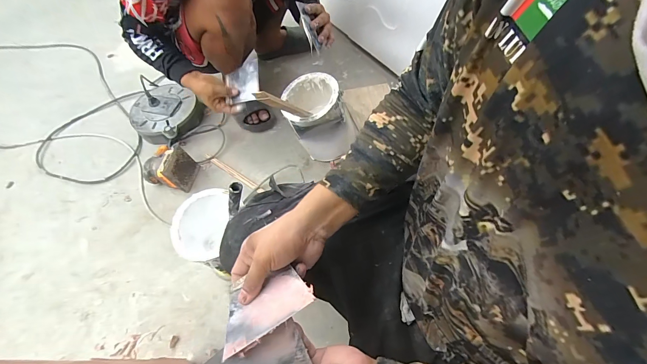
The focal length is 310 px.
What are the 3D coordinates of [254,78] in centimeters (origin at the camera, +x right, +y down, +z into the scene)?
(-17.2, -25.7, 76.9)

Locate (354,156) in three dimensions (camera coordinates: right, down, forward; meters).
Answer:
(0.041, -0.033, 0.411)

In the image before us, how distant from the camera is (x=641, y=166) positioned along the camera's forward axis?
162 mm

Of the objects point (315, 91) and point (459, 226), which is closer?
point (459, 226)

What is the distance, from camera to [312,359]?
0.358m

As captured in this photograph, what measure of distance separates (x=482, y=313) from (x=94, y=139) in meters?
1.249

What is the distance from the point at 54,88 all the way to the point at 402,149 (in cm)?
145.1

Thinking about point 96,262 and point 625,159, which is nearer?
point 625,159

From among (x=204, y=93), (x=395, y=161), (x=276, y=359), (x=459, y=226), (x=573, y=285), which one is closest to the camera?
(x=573, y=285)

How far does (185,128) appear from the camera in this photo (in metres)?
1.026

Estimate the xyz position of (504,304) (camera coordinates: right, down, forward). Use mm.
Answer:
(169, 115, 289)

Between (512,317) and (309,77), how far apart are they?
28.33 inches

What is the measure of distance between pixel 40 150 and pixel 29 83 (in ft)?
1.351

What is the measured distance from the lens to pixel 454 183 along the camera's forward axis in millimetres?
296

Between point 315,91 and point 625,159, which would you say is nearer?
point 625,159

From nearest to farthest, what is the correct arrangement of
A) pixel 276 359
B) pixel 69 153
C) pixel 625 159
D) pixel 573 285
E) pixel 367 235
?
pixel 625 159 → pixel 573 285 → pixel 276 359 → pixel 367 235 → pixel 69 153

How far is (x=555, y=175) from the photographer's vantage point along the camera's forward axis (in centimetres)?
20.6

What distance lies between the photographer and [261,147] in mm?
1021

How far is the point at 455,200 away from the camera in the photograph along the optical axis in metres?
0.310

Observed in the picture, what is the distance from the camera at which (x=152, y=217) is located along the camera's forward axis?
904mm

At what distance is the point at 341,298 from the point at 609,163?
417mm

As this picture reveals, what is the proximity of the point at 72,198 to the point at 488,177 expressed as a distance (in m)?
1.142

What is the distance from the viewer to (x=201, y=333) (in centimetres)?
74.2
